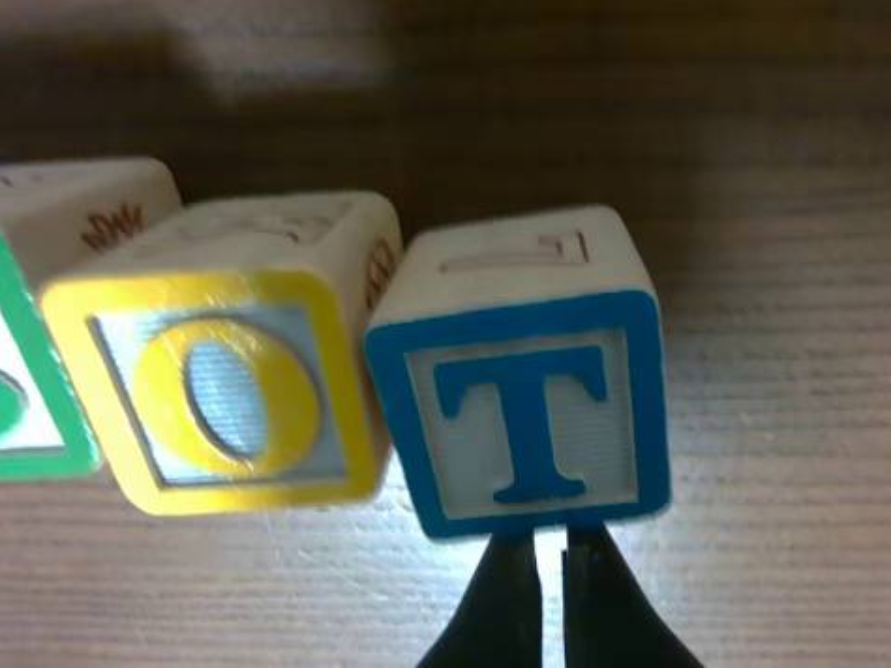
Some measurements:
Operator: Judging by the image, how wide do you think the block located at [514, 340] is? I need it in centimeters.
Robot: 2.9 centimeters.
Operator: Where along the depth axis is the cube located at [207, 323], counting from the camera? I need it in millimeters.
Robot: 60 millimeters.
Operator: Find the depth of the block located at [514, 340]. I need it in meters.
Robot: 0.060 meters.
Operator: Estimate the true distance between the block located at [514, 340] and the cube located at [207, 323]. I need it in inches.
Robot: 1.2 inches.
